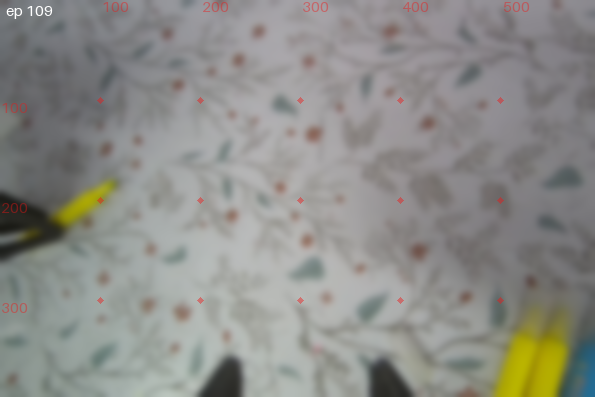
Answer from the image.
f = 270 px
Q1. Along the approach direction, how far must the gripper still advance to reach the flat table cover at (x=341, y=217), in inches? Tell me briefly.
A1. 6.5 in forward.

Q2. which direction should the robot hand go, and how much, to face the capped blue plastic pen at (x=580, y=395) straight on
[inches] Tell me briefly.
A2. Go 7.3 in right and 3.8 in down.

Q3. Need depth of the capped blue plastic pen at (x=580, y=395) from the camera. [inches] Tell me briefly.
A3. It's roughly 7.3 in from the lens.

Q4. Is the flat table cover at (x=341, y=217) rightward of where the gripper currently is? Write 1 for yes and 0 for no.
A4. 1

